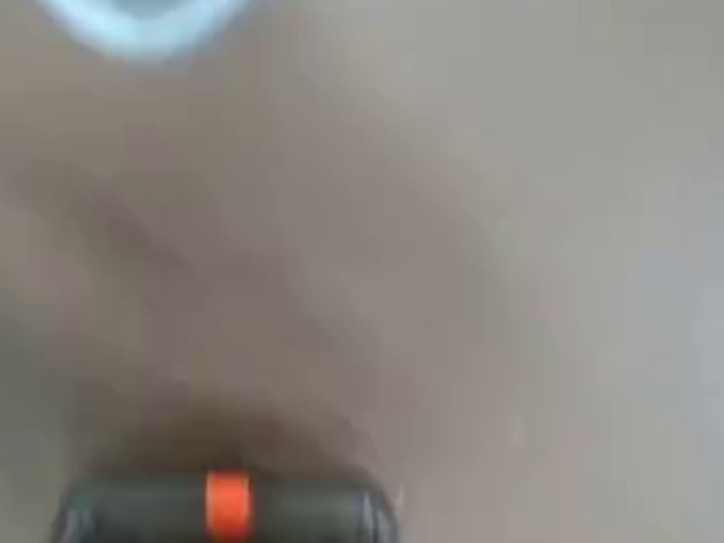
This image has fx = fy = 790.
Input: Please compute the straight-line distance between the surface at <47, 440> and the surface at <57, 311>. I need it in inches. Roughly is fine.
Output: 2 in
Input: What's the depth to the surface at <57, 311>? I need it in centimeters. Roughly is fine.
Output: 26 cm
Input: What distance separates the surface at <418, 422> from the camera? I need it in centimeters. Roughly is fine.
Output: 29 cm
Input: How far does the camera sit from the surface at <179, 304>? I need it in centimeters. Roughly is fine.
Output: 26 cm
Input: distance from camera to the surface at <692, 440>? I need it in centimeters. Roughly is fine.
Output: 31 cm
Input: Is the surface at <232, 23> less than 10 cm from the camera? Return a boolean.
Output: False
